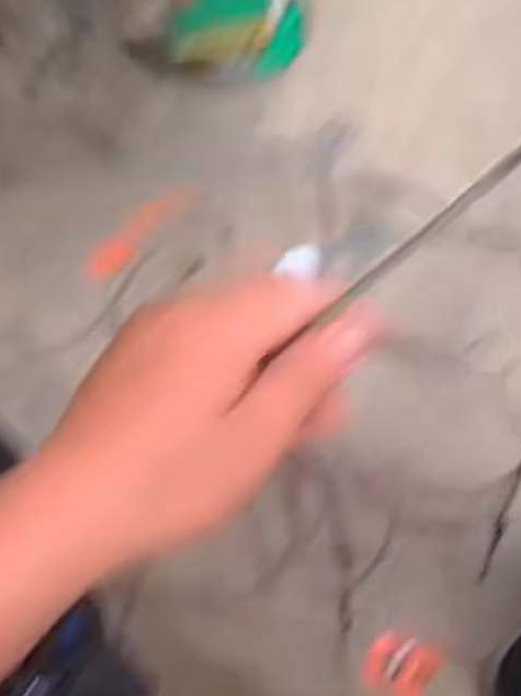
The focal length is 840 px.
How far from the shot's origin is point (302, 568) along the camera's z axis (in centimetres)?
82.9

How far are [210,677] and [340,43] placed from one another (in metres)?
0.672

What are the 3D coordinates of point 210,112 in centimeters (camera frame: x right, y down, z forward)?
(-4.6, -22.6, 91.3)

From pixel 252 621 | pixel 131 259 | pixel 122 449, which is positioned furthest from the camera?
pixel 131 259

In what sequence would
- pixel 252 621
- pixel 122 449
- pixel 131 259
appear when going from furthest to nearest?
1. pixel 131 259
2. pixel 252 621
3. pixel 122 449

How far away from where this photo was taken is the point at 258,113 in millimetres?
923

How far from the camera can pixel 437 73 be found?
95.8 centimetres

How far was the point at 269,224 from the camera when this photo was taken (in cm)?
92.3

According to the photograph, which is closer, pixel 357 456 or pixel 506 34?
pixel 357 456

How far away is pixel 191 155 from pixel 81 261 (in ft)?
0.506

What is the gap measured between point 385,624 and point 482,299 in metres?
0.363

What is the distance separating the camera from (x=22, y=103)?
519 millimetres

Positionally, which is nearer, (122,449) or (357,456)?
(122,449)

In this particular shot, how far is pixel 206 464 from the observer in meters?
0.272

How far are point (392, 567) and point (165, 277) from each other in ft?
1.242

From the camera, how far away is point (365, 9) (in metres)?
0.963

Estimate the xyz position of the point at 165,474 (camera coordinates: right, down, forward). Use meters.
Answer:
(-0.030, 0.041, 0.269)

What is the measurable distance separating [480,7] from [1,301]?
0.588m

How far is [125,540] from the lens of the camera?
0.269m

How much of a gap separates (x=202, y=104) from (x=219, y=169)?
62 millimetres

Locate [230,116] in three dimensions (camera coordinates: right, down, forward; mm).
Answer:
(-26, -224, 917)

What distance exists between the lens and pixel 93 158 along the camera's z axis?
2.956 ft
